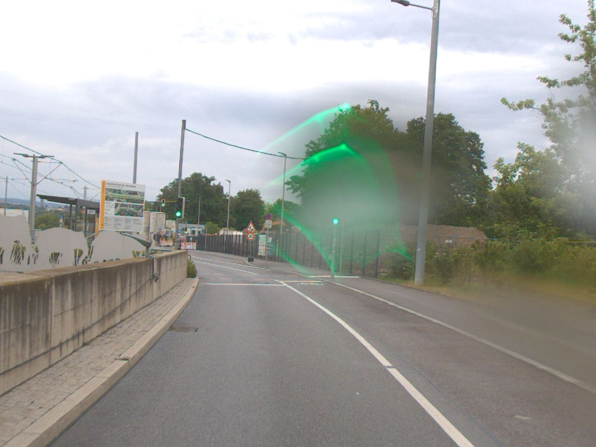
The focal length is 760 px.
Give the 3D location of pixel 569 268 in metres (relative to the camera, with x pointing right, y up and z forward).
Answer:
(6.86, -1.10, 19.35)

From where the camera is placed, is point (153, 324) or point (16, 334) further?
point (153, 324)

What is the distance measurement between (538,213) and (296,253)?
2184 centimetres

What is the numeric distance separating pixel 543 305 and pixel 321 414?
14.5 meters

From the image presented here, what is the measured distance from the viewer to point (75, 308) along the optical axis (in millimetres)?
9047

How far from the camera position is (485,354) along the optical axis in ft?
35.5

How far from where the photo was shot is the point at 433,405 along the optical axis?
24.1ft

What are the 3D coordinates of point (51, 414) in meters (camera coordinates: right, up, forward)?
(-1.97, -1.45, 6.04)

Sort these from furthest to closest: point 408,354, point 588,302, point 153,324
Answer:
1. point 588,302
2. point 153,324
3. point 408,354

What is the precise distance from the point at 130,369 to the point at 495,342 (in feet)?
19.2

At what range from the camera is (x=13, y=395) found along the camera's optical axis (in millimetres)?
6543

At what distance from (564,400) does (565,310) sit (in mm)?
11505

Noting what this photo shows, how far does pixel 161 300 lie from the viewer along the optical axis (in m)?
17.2

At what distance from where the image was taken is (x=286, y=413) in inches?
271

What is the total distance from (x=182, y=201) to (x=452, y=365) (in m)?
24.9

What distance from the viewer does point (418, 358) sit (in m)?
10.4

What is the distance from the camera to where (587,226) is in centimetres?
3361

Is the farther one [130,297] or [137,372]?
[130,297]

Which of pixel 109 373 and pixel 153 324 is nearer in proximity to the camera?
pixel 109 373

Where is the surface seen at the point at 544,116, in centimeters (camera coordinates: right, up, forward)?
(1123, 464, 3511)

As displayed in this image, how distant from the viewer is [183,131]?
111 ft

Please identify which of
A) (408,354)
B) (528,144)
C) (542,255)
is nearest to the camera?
(408,354)

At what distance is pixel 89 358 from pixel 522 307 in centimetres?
1311
